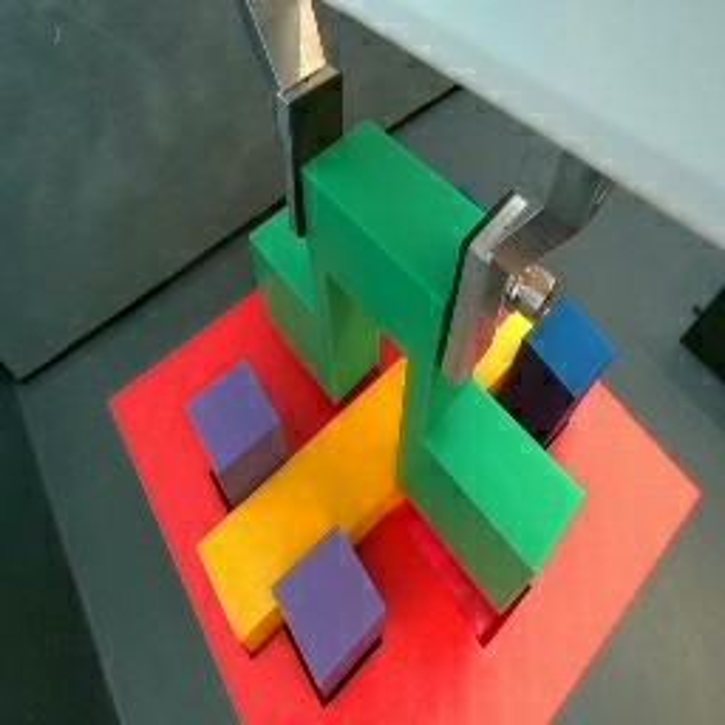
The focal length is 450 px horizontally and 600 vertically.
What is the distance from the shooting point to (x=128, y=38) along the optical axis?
31.4 centimetres

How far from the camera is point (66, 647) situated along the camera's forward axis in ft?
0.759

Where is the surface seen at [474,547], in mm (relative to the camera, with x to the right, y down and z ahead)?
(48, 55, 176)

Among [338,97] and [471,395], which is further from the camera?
[471,395]

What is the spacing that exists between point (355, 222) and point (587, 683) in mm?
231

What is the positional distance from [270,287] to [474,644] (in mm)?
162

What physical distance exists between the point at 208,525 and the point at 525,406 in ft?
0.536

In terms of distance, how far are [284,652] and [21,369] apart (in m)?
0.250

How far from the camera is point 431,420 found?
17.0 cm

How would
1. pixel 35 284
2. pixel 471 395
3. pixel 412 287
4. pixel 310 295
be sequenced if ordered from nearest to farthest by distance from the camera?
1. pixel 412 287
2. pixel 471 395
3. pixel 310 295
4. pixel 35 284

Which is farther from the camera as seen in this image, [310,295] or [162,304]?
[162,304]

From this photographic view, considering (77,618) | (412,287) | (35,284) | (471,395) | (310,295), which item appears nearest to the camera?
(412,287)

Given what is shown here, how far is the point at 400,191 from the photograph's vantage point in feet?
0.483

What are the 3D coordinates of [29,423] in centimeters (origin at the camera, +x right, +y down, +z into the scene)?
(-22.3, 3.0, 30.2)

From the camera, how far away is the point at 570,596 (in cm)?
20.8

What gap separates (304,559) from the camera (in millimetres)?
161

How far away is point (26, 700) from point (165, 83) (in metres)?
0.301

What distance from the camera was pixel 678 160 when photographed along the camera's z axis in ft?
0.181

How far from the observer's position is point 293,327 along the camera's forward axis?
23.3 centimetres

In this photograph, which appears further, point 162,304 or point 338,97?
point 162,304

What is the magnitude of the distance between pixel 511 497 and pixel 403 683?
84 mm

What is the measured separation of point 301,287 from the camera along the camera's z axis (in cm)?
20.8

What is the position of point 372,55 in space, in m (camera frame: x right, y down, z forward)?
(0.017, -0.212, 0.402)
